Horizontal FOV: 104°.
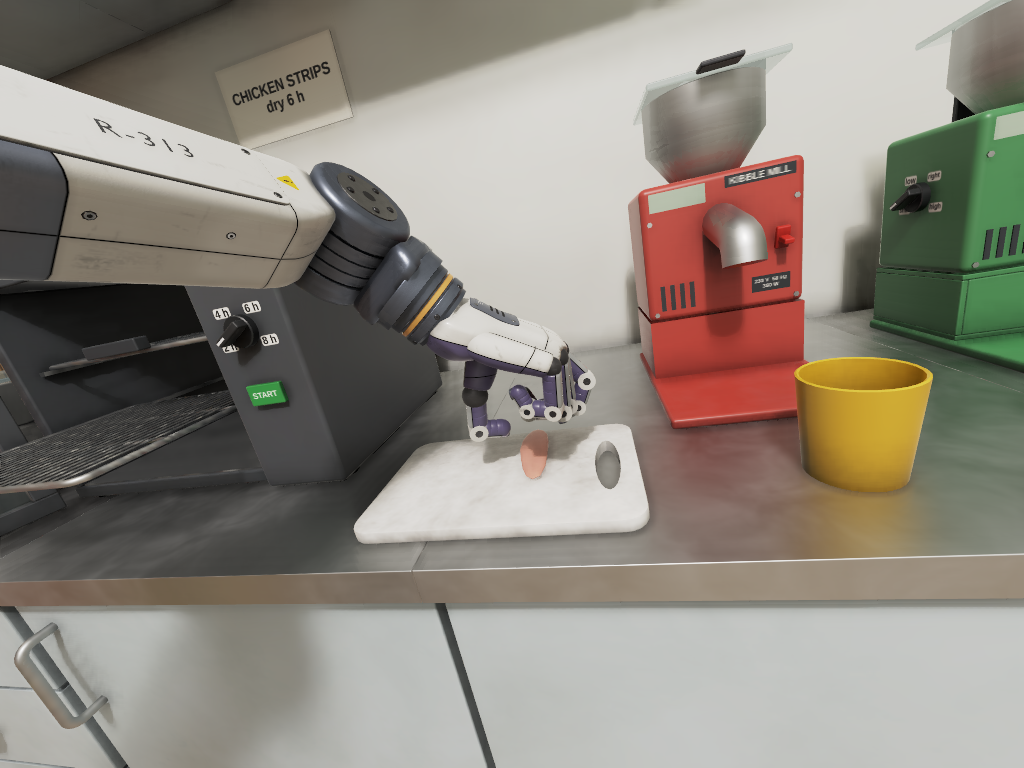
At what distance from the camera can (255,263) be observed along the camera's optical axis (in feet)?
0.701

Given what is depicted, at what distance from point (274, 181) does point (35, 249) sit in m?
0.099

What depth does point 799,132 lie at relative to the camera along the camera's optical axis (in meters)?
0.615

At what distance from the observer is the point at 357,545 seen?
33.0 centimetres

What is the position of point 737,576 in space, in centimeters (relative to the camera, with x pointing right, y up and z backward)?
(13.6, -11.6, -24.3)

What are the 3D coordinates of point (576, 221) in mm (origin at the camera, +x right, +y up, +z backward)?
(113, 286, -709)

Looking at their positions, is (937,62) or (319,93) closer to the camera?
(937,62)

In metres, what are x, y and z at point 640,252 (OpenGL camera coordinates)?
(0.162, 0.166, -0.509)

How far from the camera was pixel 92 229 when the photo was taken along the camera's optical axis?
15.2cm

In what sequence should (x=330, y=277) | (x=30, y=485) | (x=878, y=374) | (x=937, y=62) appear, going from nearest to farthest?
(x=330, y=277), (x=878, y=374), (x=30, y=485), (x=937, y=62)

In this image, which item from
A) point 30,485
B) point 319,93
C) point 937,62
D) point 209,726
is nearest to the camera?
point 30,485

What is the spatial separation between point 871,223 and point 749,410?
1.641 feet

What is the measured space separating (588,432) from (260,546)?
321 millimetres

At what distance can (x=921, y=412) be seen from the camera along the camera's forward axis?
0.831 feet

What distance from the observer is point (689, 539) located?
10.41 inches

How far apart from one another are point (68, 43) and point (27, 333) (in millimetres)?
601

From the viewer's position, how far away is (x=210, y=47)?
72.0 cm

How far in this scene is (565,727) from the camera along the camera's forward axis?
0.345 meters

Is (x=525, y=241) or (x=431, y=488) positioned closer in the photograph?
(x=431, y=488)

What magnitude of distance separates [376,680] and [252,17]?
39.77 inches

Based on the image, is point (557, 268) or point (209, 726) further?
point (557, 268)

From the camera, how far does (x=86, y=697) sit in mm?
472

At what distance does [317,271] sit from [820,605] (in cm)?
39.4
